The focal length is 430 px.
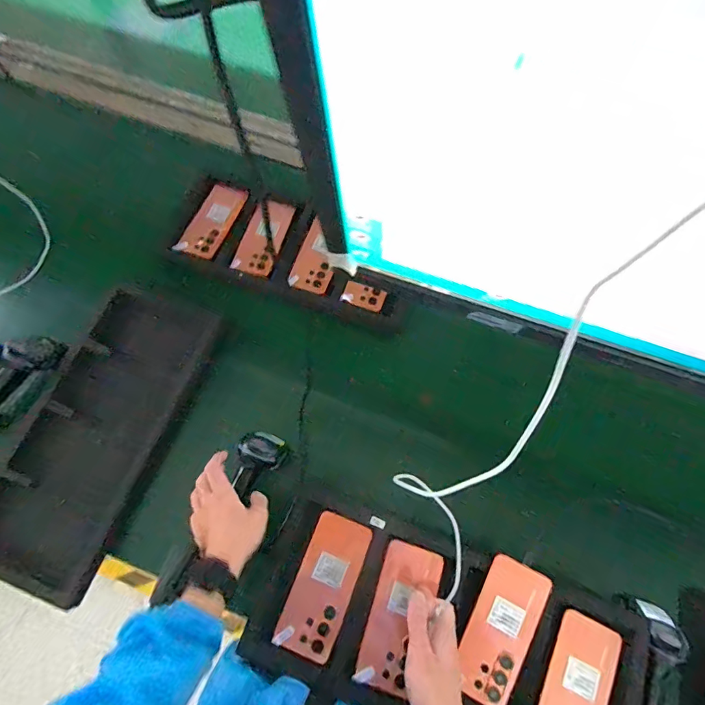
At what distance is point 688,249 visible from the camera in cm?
31.0

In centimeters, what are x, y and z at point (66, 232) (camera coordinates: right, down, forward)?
(-54.2, -23.0, 82.3)

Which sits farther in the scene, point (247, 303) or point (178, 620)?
point (247, 303)

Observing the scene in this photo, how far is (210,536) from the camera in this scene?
1.787ft

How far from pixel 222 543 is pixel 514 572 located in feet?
1.250

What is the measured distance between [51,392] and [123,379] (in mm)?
128

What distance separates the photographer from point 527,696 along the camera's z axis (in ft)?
1.845

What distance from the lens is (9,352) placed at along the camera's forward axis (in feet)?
2.484

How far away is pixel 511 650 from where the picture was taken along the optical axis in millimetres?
569

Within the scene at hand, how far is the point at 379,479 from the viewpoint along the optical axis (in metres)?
0.700

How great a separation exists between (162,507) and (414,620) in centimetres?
47.4

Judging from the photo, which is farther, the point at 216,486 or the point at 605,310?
the point at 216,486

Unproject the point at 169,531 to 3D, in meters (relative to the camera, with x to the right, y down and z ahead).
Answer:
(-0.309, 0.302, 0.751)

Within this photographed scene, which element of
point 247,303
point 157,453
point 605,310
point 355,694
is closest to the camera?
point 605,310

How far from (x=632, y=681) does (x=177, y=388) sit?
796mm

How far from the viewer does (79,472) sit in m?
0.743

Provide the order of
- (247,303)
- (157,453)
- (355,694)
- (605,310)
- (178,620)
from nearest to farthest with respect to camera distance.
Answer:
(605,310)
(178,620)
(355,694)
(157,453)
(247,303)

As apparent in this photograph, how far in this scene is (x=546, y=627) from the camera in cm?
59.2

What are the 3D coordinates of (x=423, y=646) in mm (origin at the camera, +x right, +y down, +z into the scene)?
(75, 306, 465)

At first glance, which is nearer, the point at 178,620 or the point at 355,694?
the point at 178,620

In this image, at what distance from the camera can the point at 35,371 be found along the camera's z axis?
0.789 m

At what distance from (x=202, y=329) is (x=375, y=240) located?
0.616 m

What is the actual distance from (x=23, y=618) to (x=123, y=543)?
114.7 cm
